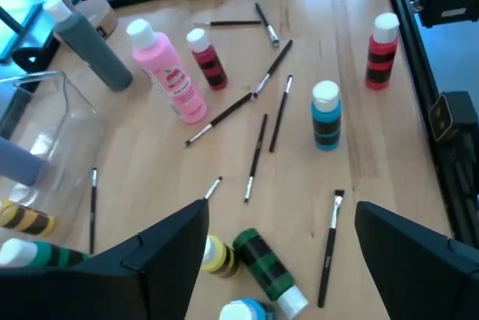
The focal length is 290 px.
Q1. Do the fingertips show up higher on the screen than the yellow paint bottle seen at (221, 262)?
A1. yes

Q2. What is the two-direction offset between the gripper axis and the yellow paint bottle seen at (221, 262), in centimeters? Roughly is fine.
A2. left by 4 / down by 13

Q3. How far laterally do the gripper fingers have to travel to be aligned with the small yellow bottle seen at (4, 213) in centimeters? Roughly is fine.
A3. left by 33

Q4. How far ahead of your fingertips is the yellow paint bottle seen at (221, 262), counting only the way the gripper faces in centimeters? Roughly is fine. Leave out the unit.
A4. 13

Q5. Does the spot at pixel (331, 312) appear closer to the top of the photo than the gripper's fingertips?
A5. no

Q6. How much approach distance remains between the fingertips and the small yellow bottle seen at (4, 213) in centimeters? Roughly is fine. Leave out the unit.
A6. 22

